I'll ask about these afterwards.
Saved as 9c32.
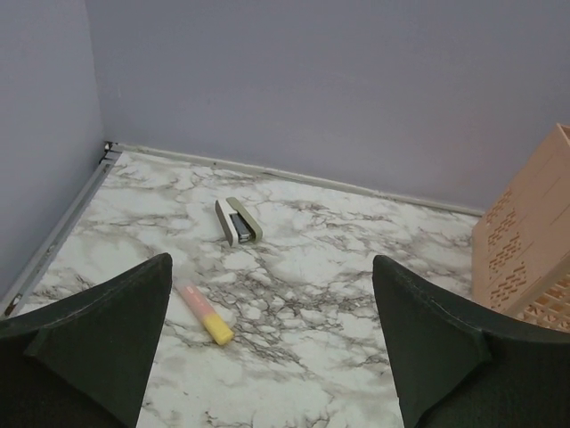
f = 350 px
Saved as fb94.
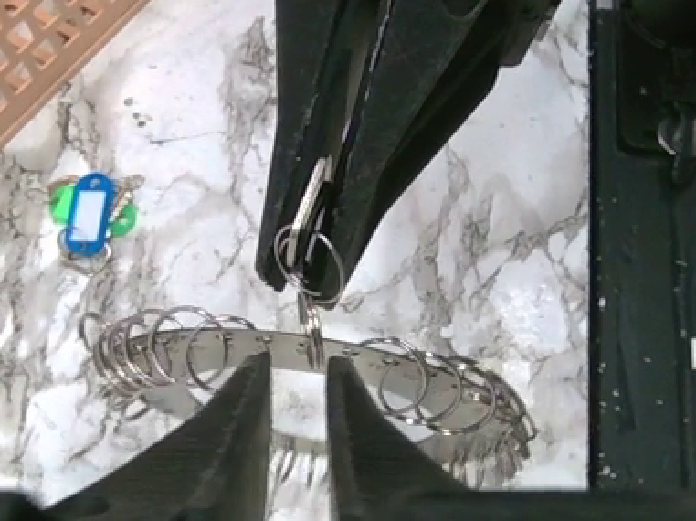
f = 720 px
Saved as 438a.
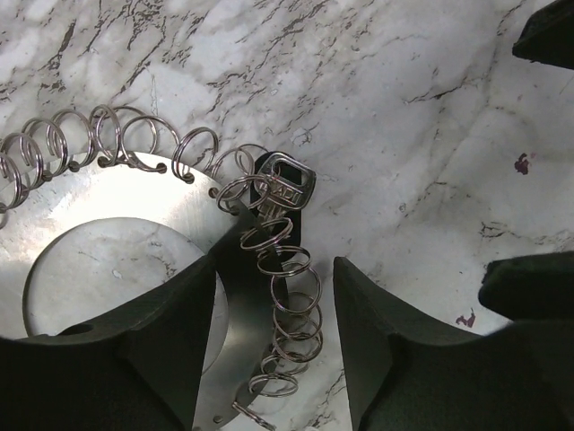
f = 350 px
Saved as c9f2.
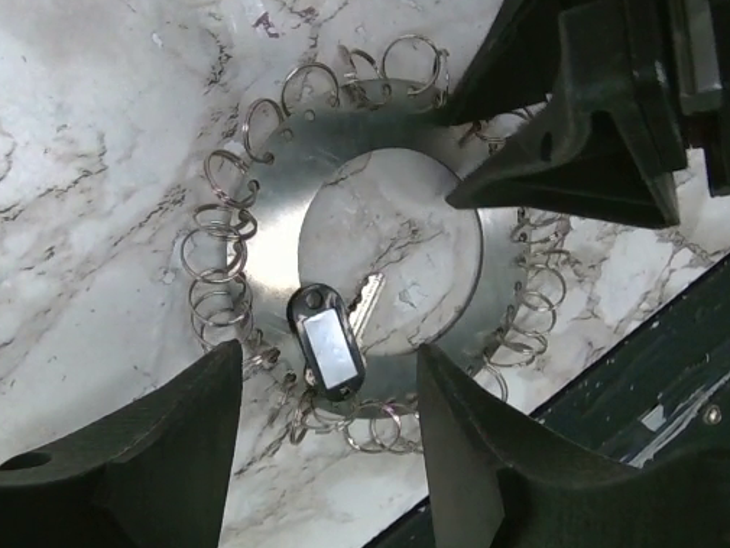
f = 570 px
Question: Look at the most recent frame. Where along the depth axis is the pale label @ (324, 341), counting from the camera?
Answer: 8.8 inches.

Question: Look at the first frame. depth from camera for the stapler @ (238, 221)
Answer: 23.8 inches.

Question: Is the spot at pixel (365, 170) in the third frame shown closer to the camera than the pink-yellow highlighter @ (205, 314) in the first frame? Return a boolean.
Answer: True

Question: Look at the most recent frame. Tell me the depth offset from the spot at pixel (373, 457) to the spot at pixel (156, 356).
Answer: -1.7 inches.

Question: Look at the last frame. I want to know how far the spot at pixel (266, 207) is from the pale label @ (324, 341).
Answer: 2.2 inches.

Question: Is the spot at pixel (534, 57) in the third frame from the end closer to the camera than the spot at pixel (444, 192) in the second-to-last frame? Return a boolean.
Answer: False

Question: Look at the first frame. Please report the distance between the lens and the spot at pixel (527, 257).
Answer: 20.2 inches.

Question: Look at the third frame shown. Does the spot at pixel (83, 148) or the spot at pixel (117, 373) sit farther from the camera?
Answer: The spot at pixel (83, 148).

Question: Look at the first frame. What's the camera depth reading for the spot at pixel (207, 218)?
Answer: 24.7 inches.

